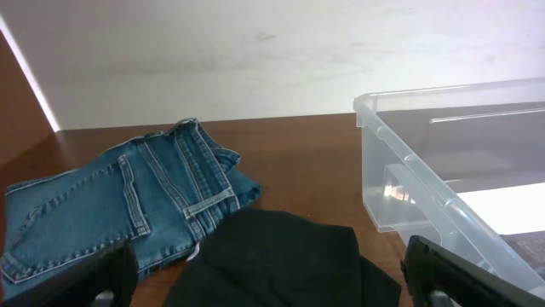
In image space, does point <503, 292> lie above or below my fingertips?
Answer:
below
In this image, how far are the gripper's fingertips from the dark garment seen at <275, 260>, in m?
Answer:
0.168 m
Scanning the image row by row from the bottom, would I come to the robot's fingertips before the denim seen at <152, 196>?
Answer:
yes
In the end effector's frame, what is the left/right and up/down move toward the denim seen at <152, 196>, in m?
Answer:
0.146 m left and 0.120 m down
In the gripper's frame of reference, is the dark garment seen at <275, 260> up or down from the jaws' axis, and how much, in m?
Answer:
0.125 m down
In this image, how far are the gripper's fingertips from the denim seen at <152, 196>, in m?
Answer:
0.278 m
